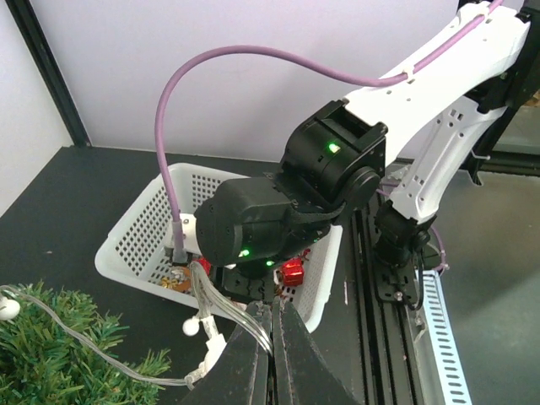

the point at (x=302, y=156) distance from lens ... 28.3cm.
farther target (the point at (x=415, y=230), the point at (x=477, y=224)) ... The point at (x=477, y=224).
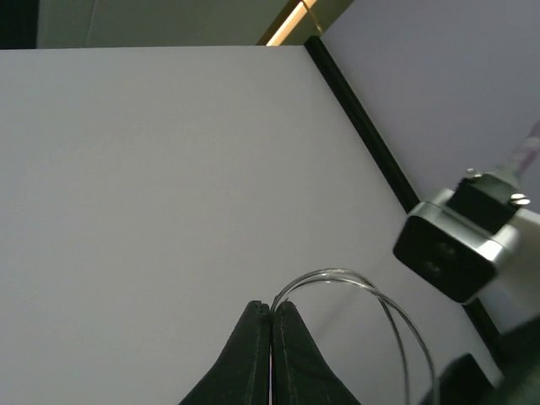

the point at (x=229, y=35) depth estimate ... 247.6cm.
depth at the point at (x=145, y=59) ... 46.5cm.
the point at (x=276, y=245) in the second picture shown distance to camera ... 47.4cm.
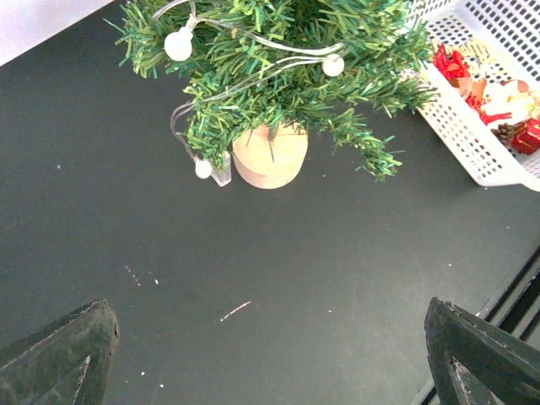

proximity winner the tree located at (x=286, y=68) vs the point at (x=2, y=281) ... The tree located at (x=286, y=68).
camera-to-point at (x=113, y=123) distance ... 45.9cm.
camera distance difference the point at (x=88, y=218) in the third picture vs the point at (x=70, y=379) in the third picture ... 33.7cm.
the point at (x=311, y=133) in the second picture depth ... 63.3cm.
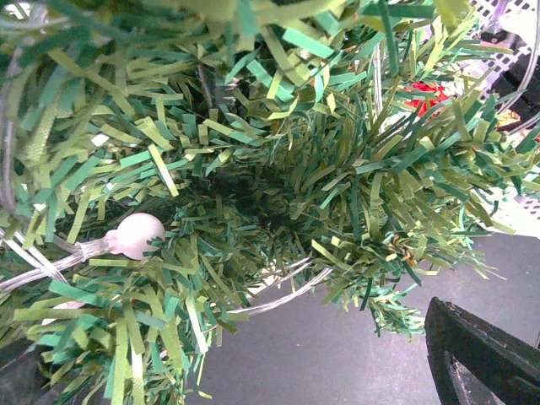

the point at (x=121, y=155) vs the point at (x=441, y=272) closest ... The point at (x=121, y=155).
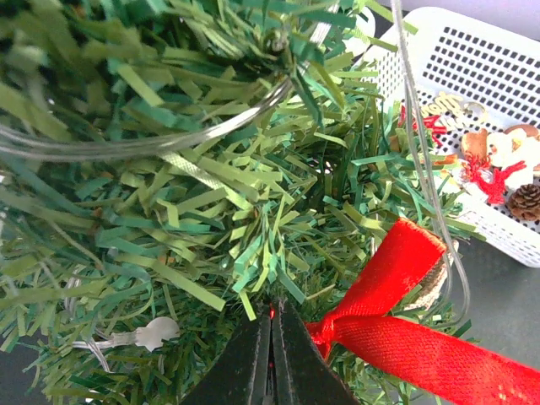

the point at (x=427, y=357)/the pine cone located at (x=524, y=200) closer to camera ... The point at (x=427, y=357).
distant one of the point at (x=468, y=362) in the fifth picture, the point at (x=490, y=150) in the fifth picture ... The point at (x=490, y=150) in the fifth picture.
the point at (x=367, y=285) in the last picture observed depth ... 7.9cm.
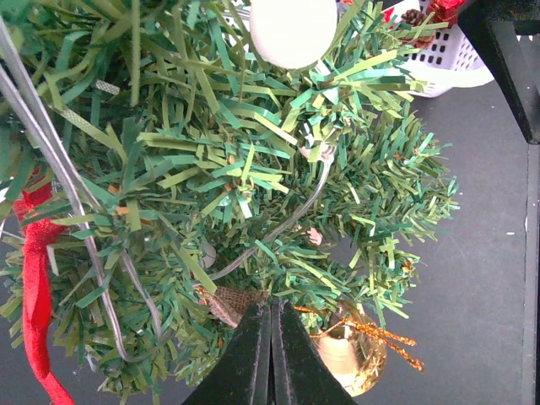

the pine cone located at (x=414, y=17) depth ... 36.6cm.
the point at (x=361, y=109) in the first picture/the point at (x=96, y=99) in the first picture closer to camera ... The point at (x=361, y=109) in the first picture.
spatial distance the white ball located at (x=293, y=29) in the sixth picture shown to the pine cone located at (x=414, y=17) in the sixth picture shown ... 38.9cm.
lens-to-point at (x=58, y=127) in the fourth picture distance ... 6.1cm.
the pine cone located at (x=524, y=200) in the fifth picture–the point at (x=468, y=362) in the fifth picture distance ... 43.3cm.
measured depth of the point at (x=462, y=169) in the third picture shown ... 47.6cm.
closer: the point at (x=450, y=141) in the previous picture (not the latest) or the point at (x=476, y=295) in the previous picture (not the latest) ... The point at (x=476, y=295) in the previous picture (not the latest).
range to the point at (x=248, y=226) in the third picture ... 43.1cm.
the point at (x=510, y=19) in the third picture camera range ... 50.9cm.
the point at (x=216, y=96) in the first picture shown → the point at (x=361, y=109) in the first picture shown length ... 56.2cm.
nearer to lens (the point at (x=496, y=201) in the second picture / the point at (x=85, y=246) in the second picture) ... The point at (x=496, y=201) in the second picture.
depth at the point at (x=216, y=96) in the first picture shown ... 77.8cm.
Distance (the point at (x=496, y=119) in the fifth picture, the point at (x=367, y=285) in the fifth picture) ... 53.7cm.
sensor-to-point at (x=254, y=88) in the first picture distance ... 75.2cm.
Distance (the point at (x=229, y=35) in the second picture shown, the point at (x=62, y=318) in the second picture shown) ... 258.2cm.
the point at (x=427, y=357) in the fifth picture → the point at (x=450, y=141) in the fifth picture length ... 48.8cm.
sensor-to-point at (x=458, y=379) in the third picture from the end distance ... 8.0cm.
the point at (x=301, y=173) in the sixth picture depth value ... 16.8cm.
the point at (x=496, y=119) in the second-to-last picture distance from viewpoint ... 49.1cm.
